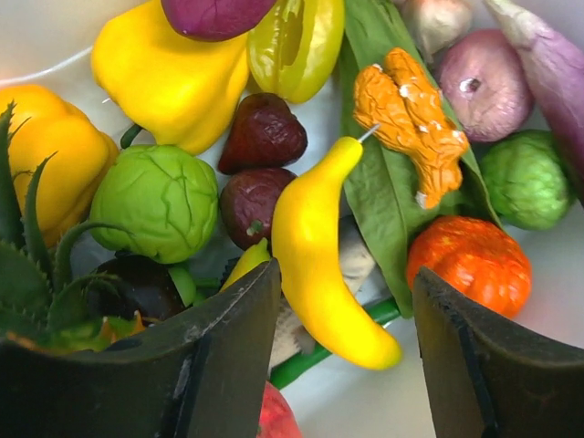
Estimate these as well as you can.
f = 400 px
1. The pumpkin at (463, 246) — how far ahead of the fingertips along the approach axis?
The pumpkin at (463, 246): 5.9 cm.
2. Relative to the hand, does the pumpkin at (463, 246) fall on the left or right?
Right, I think.
